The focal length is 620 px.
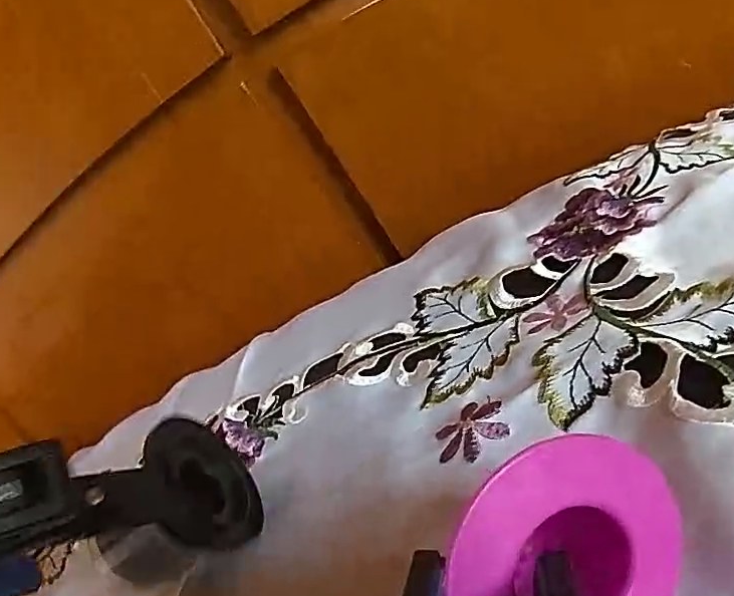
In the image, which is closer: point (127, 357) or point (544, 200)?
point (544, 200)

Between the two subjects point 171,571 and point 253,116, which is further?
point 253,116

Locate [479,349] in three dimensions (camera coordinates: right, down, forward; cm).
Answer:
(4.5, 2.0, 24.1)

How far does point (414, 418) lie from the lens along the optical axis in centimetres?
23.1

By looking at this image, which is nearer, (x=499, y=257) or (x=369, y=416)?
(x=369, y=416)

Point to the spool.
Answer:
(568, 563)

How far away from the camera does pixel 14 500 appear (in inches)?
5.38

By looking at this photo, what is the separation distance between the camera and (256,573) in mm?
209

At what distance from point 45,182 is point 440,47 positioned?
0.296 meters

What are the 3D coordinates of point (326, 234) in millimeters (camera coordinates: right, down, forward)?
(-29, -45, 430)

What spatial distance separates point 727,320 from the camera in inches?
6.83

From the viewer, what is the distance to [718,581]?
0.109m

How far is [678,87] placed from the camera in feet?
1.180

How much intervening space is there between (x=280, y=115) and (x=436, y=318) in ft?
0.639

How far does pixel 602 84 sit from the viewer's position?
0.366m

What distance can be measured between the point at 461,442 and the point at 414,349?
2.85 inches

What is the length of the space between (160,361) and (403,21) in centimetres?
31.2

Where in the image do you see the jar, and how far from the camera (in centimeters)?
(506, 499), 11.4 centimeters

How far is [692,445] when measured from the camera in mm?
143
